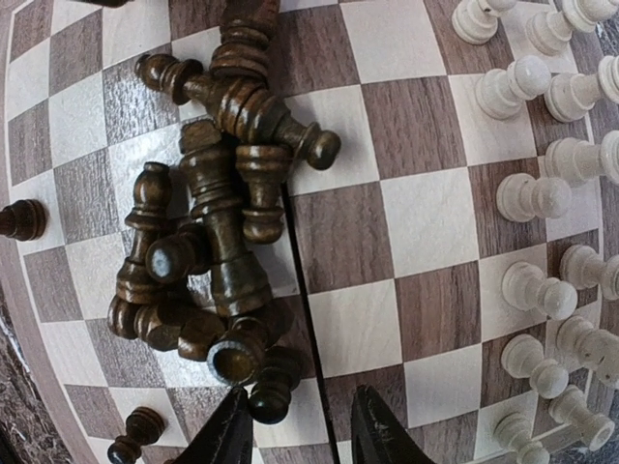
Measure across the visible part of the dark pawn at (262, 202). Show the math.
Real size ≈ 2.7 cm
Opposite edges: (262, 244), (264, 146)
Size in pixels = sqrt((264 - 262)^2 + (244 - 146)^2) = 98 px
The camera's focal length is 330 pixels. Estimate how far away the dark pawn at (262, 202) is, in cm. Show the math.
Distance from the camera = focal length * real size / size in pixels = 330 * 2.7 / 98 = 9.1 cm
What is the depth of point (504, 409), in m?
0.104
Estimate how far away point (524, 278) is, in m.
0.089
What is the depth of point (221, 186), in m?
0.086
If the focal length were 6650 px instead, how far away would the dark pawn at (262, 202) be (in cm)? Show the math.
Distance from the camera = focal length * real size / size in pixels = 6650 * 2.7 / 98 = 183.2 cm
